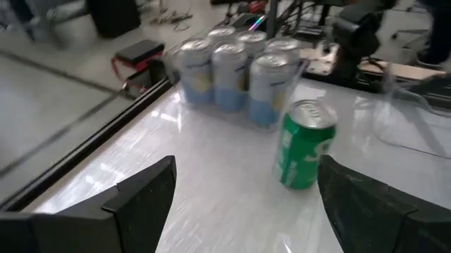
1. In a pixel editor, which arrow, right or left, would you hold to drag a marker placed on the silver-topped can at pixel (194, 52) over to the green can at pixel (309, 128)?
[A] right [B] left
A
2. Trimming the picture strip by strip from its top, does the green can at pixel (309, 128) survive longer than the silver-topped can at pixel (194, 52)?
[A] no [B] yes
B
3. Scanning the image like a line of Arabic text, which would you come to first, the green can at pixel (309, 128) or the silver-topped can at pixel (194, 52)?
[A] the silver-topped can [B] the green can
B
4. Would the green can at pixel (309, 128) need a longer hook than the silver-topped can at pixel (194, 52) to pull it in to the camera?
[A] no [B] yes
A
